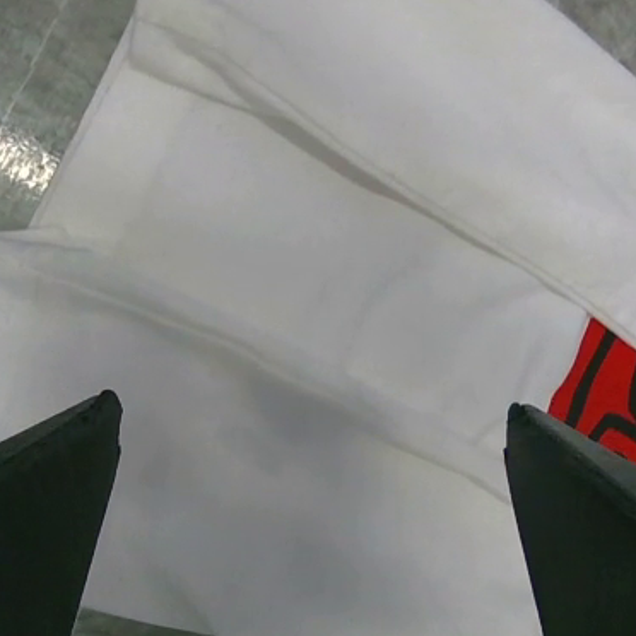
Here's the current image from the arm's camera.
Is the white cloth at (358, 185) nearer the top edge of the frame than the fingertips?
yes

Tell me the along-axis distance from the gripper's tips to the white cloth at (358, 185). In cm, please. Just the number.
12.1

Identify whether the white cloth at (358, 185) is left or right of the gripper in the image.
right

